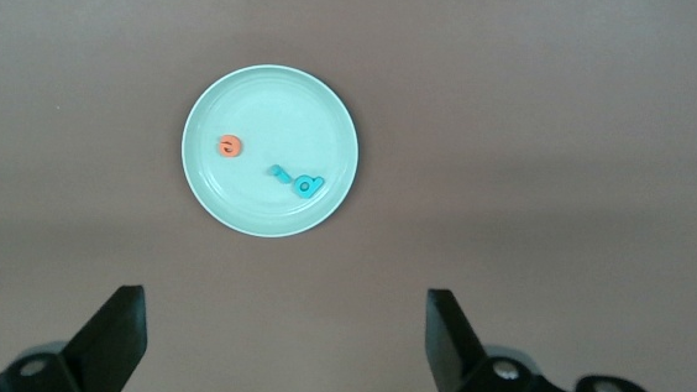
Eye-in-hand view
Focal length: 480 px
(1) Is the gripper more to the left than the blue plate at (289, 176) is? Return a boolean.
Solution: false
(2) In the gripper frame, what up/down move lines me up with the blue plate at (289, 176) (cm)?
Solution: 4.6cm down
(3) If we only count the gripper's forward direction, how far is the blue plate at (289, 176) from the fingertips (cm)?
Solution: 39.6cm
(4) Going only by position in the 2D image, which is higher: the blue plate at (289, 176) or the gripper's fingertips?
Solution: the blue plate at (289, 176)
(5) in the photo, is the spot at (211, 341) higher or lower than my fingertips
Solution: lower
